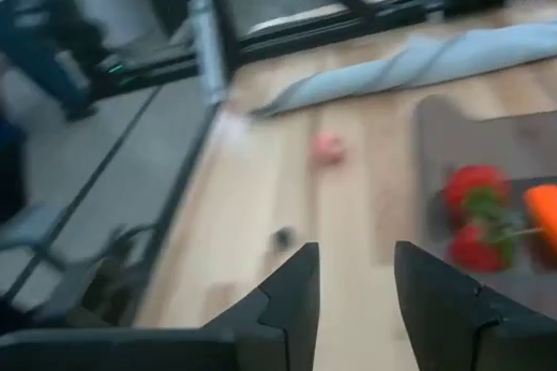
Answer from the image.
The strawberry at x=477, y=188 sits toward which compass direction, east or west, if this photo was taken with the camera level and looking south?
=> West
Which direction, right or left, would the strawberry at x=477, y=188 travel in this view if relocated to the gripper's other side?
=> Left
